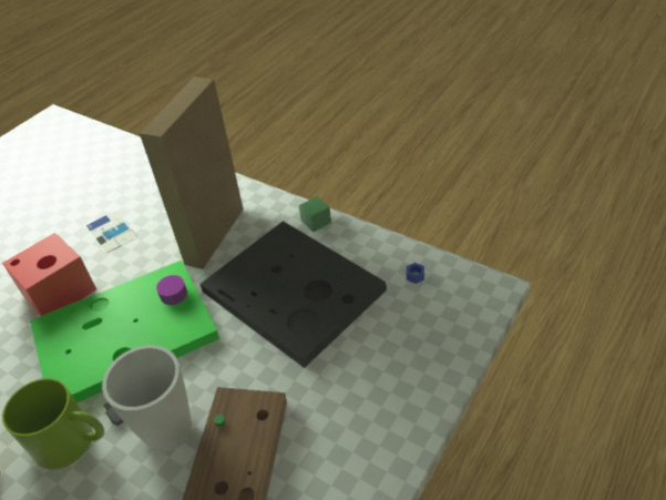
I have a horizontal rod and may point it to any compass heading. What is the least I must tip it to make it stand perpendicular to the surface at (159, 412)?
4 deg.
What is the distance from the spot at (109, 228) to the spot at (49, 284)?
0.18m.
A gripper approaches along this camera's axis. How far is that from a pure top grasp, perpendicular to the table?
45 deg.
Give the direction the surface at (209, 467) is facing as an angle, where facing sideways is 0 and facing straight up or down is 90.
90 deg.
